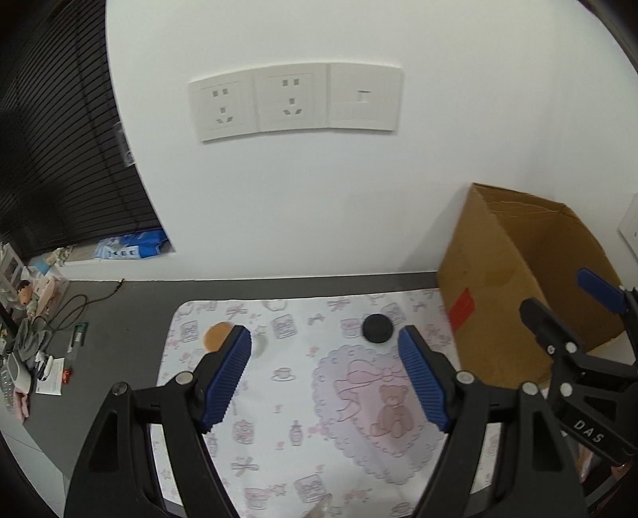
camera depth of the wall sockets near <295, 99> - 23.4 centimeters
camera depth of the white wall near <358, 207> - 36.1 centimeters
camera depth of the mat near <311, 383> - 33.8 centimeters
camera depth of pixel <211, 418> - 6.3 centimeters
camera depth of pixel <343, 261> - 45.0 centimeters
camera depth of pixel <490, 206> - 33.9 centimeters
